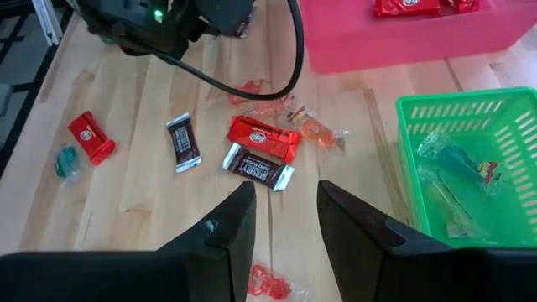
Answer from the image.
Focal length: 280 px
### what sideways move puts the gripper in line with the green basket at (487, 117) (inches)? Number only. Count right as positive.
+7.8

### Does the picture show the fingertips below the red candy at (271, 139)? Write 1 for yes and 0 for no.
1

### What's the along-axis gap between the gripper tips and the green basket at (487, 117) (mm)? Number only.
155

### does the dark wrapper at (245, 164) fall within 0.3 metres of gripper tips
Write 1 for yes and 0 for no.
1

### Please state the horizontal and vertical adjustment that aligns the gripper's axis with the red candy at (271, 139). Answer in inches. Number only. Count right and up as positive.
[-0.3, -1.6]

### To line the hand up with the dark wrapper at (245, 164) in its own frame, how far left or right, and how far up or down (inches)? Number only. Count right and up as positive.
[-1.4, -2.5]

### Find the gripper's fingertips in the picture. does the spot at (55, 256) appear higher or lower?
lower

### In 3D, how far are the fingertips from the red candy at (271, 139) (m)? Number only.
0.195

